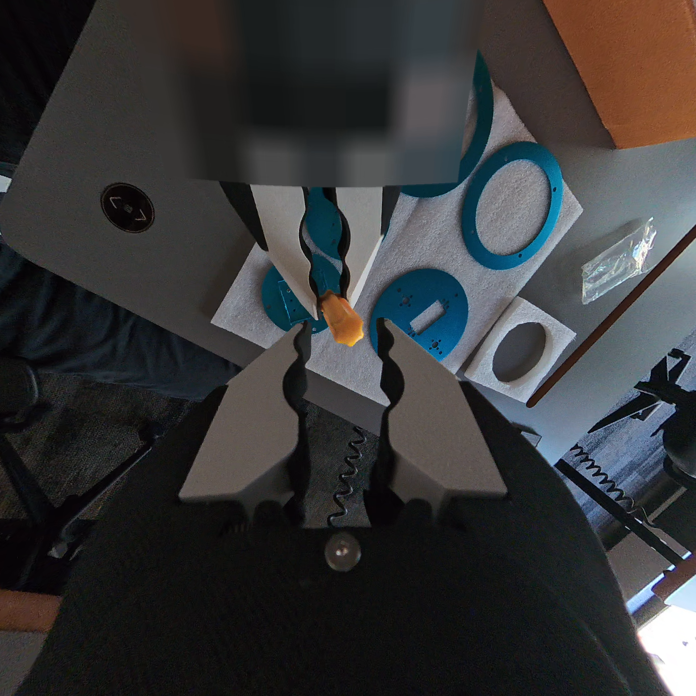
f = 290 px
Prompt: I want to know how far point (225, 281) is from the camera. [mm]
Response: 266

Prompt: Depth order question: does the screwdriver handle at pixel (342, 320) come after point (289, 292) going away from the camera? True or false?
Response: false

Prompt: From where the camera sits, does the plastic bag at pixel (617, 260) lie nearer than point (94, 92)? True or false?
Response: false

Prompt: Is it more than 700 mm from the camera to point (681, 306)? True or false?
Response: false

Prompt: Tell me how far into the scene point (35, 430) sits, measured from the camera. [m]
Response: 0.951

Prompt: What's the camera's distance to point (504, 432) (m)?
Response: 0.077

